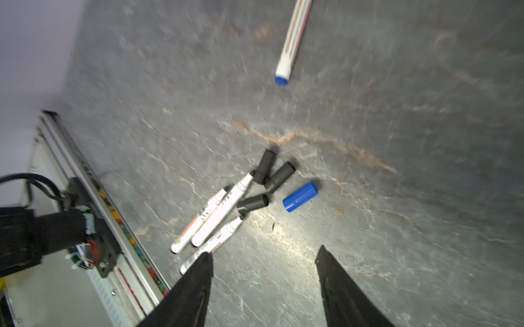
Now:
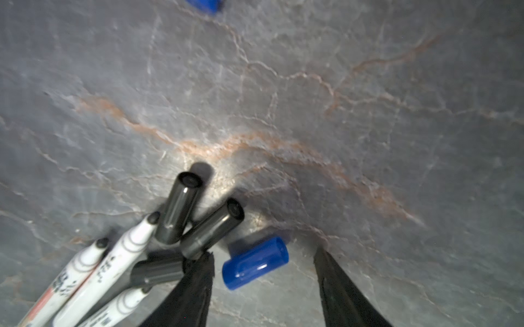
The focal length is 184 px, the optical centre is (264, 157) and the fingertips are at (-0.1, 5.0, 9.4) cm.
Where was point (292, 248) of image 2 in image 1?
[321, 191]
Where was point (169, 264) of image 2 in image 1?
[256, 199]
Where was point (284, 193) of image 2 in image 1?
[315, 158]
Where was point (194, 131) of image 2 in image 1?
[273, 131]
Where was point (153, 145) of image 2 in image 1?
[255, 139]
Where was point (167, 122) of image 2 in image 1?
[262, 128]
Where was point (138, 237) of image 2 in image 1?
[245, 182]
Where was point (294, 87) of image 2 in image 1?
[317, 108]
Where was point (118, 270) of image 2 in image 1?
[232, 201]
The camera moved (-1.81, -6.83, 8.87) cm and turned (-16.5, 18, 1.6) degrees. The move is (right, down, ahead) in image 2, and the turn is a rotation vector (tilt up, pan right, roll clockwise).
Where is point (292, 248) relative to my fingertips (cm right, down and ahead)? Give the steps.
In image 1: (321, 191)
Lens distortion: small
Without the rotation = (321, 191) rotated by (16.5, -18, -1.6) degrees = (261, 136)
Shift in y = 136 - 248 = -112 px
Pixels from centre = 136 - 157 = -21 px
Depth = (focal length * move down - pixels from centre * move ahead) / shift = (184 * (-6.83) - (-21) * 8.87) / (-112) = (-1256.72 - (-186.27)) / (-112) = -1070.45 / (-112) = 9.6 cm
Right of the camera ~ 1.5 cm
Down from the camera ~ 4.4 cm
Offset = (right, down, depth) - fingertips = (1.5, 4.4, 9.6) - (-0.1, 5.0, 9.4) = (1.6, -0.6, 0.2) cm
Between the fingers? yes
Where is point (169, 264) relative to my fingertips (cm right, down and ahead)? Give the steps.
In image 1: (256, 199)
Lens distortion: small
Without the rotation = (256, 199) rotated by (16.5, -18, -1.6) degrees = (196, 147)
Shift in y = 147 - 264 = -117 px
Pixels from centre = 147 - 157 = -10 px
Depth = (focal length * move down - pixels from centre * move ahead) / shift = (184 * (-6.83) - (-10) * 8.87) / (-117) = (-1256.72 - (-88.7)) / (-117) = -1168.02 / (-117) = 10.0 cm
Right of the camera ~ -5.2 cm
Down from the camera ~ 5.5 cm
Offset = (right, down, depth) - fingertips = (-5.2, 5.5, 10.0) - (-0.1, 5.0, 9.4) = (-5.1, 0.5, 0.6) cm
Between the fingers? no
